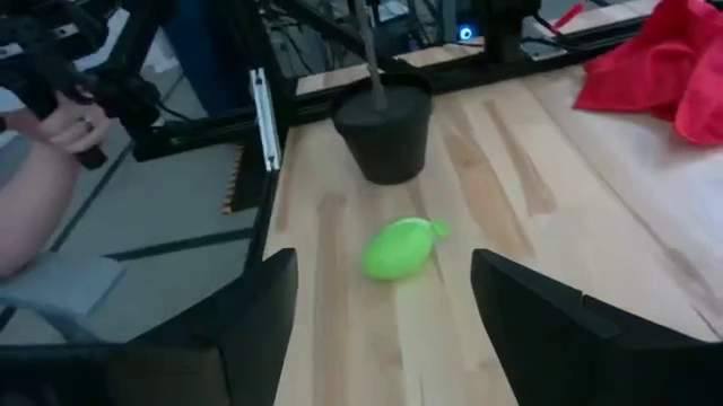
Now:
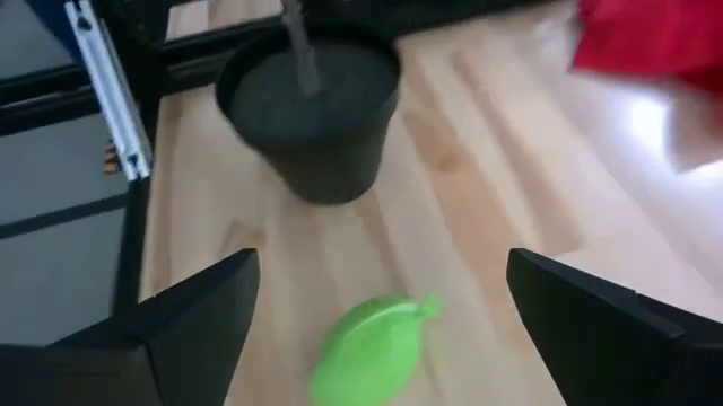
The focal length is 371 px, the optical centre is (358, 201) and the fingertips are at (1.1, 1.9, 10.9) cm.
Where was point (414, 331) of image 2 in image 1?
[428, 236]
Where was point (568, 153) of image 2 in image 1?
[559, 157]
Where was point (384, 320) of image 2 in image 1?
[409, 224]
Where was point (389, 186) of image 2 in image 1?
[428, 175]
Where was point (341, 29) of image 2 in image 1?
[402, 78]
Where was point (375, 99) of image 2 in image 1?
[417, 109]
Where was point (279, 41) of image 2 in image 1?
[366, 85]
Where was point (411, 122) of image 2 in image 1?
[449, 141]
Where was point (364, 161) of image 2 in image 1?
[410, 153]
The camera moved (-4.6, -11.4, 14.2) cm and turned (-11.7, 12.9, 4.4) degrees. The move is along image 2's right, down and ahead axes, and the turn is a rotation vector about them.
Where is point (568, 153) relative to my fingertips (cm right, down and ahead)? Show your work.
In image 1: (559, 157)
Lens distortion: small
Without the rotation = (559, 157) rotated by (11.7, -12.9, -4.4) degrees = (461, 73)
Shift in x = 461 - 568 = -107 px
Pixels from centre = 461 - 358 = 103 px
Depth = (focal length * move right - pixels from centre * move ahead) / shift = (371 * (-4.6) - 103 * 14.2) / (-107) = (-1706.6 - 1462.6) / (-107) = -3169.2 / (-107) = 29.6 cm
Right of the camera ~ 17.0 cm
Down from the camera ~ -3.8 cm
Offset = (right, down, depth) - fingertips = (17.0, -3.8, 29.6) - (1.1, 1.9, 10.9) = (15.9, -5.7, 18.7) cm
Would closing now pinch that exact spot? no
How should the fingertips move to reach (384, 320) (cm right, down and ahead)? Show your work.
In image 1: (409, 224)
Lens distortion: small
Without the rotation = (409, 224) rotated by (11.7, -12.9, -4.4) degrees = (324, 147)
Shift in y = 147 - 320 = -173 px
Pixels from centre = 147 - 201 = -54 px
Depth = (focal length * move down - pixels from centre * move ahead) / shift = (371 * (-11.4) - (-54) * 14.2) / (-173) = (-4229.4 - (-766.8)) / (-173) = -3462.6 / (-173) = 20.0 cm
Right of the camera = (x - centre x) * depth / focal length = (384 - 358) * 20.0 / 371 = 1.4 cm
Down from the camera = (y - centre y) * depth / focal length = (320 - 201) * 20.0 / 371 = 6.4 cm
Offset = (right, down, depth) - fingertips = (1.4, 6.4, 20.0) - (1.1, 1.9, 10.9) = (0.3, 4.5, 9.1) cm
Would closing now pinch that exact spot? no
